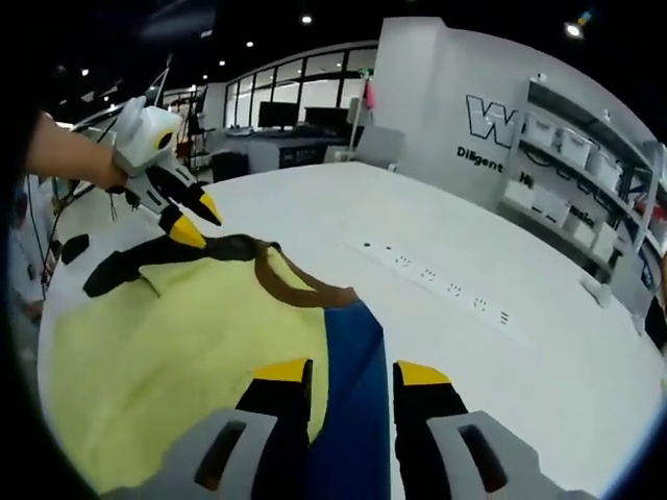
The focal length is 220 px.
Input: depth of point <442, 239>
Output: 15.7 inches.
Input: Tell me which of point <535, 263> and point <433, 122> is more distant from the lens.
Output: Point <433, 122>.
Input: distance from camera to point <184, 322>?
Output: 6.5 inches.
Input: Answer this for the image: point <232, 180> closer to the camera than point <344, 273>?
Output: No.
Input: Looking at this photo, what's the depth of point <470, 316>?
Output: 9.3 inches.
